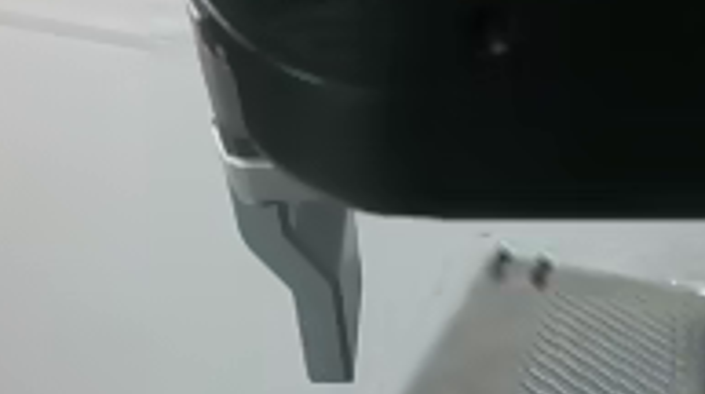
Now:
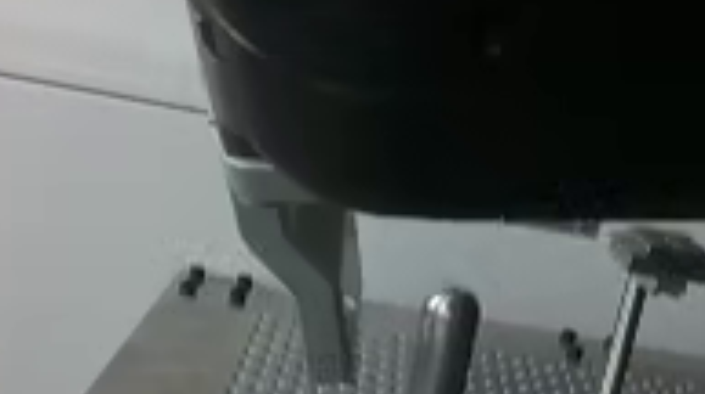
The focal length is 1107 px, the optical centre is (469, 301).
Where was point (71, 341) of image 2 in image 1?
[385, 313]
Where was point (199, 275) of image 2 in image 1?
[504, 259]
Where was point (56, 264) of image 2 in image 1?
[374, 246]
